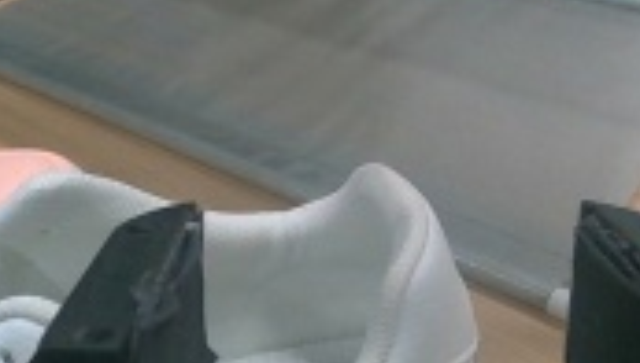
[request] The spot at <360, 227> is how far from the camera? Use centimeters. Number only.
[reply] 21.6
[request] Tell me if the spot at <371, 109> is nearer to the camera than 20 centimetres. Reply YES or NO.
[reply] NO
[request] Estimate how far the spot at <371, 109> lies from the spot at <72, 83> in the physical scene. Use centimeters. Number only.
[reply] 17.3
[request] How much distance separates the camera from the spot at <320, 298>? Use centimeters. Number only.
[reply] 23.9
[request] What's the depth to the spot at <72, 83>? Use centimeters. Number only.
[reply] 45.6
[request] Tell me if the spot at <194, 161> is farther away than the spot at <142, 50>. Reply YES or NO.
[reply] NO
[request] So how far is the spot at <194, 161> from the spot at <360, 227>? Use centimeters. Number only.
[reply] 19.0
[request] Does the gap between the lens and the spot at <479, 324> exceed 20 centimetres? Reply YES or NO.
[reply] YES
